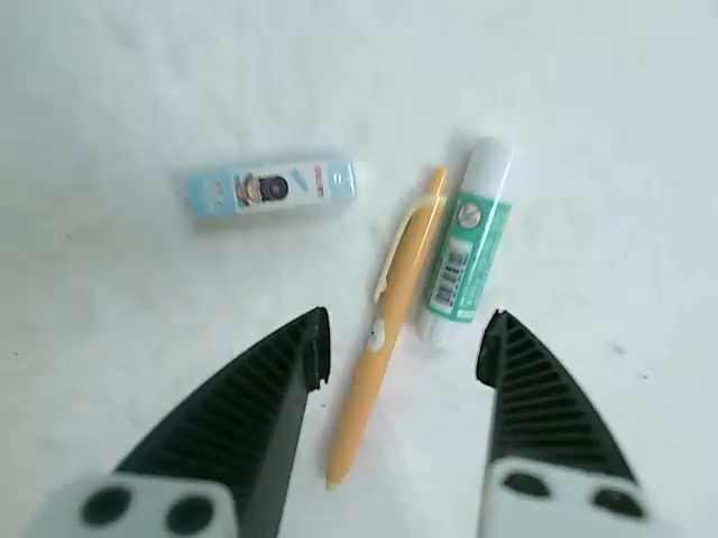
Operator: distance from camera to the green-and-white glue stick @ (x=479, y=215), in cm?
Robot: Seen from the camera, the green-and-white glue stick @ (x=479, y=215) lies at a depth of 21 centimetres.
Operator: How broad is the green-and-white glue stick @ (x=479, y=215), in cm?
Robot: Width-wise, the green-and-white glue stick @ (x=479, y=215) comes in at 2 centimetres.
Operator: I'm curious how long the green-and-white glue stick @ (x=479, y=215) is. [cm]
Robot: Tip to tip, the green-and-white glue stick @ (x=479, y=215) measures about 9 centimetres.
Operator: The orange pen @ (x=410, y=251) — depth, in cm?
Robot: The orange pen @ (x=410, y=251) appears at a camera distance of 21 centimetres.
